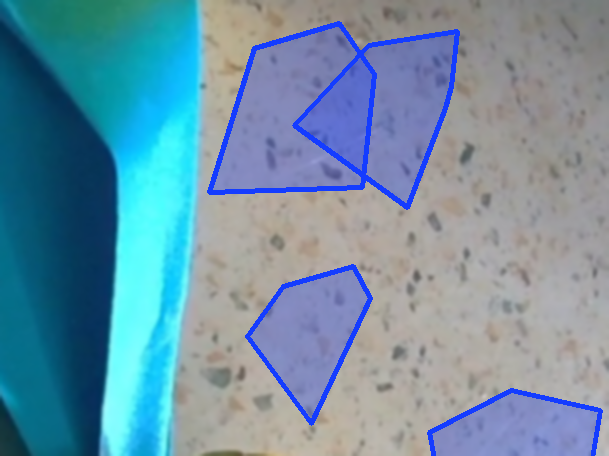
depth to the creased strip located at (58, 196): 9.2 cm
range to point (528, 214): 15.6 cm
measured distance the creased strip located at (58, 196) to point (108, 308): 1.5 cm
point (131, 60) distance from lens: 9.8 cm
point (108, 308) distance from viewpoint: 9.3 cm
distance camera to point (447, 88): 15.0 cm
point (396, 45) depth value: 14.4 cm
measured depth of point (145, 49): 9.9 cm
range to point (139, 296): 9.5 cm
